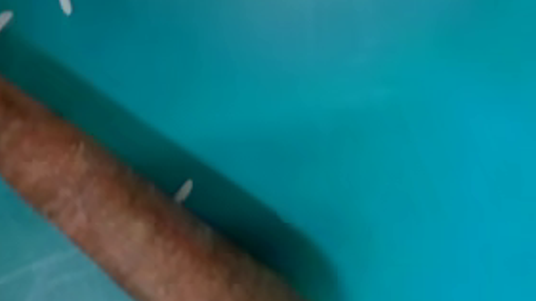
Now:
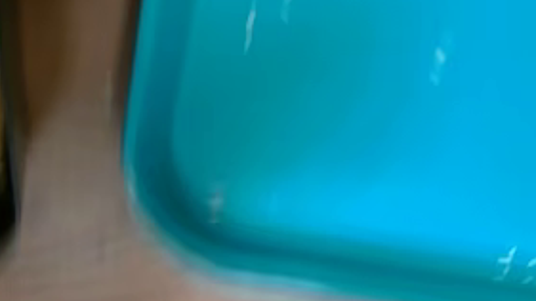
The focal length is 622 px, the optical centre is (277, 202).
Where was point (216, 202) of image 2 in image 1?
out of view
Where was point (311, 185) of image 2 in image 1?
[39, 289]
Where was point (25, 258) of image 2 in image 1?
out of view
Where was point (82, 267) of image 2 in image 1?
out of view
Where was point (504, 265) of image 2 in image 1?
out of view
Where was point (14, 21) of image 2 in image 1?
out of view
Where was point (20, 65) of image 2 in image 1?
out of view
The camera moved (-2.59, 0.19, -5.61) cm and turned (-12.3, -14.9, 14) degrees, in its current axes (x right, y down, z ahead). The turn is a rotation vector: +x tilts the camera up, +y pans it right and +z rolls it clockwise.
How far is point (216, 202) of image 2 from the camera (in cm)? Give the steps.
Same point in image 1: out of view, so can't triangulate
Estimated depth: about 21.3 cm
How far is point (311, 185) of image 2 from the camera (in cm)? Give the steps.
Same point in image 1: (39, 289)
Lens distortion: small
With the camera's turn undone = (39, 289) rotated by (12.3, 14.9, -14) degrees = (222, 186)
Shift in x = 222 - 311 = -89 px
Pixels from centre = 222 - 277 = -55 px
Depth = (focal length * move right - pixels from centre * move ahead) / shift = (622 * (-2.59) - (-55) * (-5.61)) / (-89) = (-1610.98 - 308.55) / (-89) = -1919.53 / (-89) = 21.6 cm
